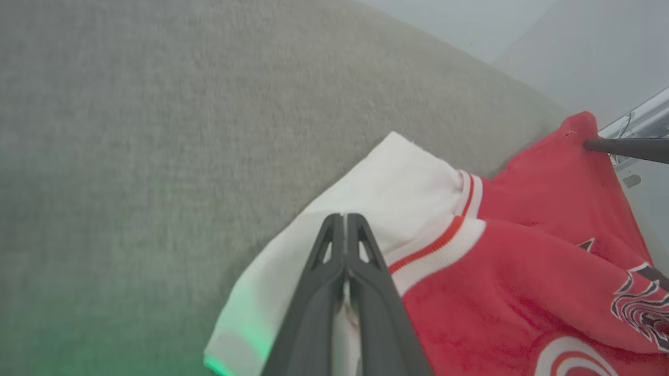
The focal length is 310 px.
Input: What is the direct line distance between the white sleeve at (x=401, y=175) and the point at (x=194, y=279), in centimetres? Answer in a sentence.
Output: The straight-line distance between the white sleeve at (x=401, y=175) and the point at (x=194, y=279) is 10.3 cm.
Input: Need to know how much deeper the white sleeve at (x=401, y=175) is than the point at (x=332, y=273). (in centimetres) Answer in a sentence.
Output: Subtracting the depth of the point at (x=332, y=273) from that of the white sleeve at (x=401, y=175) gives 7.8 cm.
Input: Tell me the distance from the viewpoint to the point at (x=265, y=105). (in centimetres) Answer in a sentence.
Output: Relative to the camera, the point at (x=265, y=105) sits at a depth of 14.7 cm.
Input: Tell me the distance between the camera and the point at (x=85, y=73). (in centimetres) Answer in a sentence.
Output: Seen from the camera, the point at (x=85, y=73) lies at a depth of 11.7 cm.
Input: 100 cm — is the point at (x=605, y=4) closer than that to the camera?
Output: yes
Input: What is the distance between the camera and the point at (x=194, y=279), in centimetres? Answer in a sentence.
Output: The point at (x=194, y=279) has a depth from the camera of 10.1 cm.
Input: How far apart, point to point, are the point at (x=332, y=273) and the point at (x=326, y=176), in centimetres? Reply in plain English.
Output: Straight-line distance, the point at (x=332, y=273) to the point at (x=326, y=176): 6.9 cm.
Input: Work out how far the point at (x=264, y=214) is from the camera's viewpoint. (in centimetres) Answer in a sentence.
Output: The camera depth at the point at (x=264, y=214) is 12.1 cm.
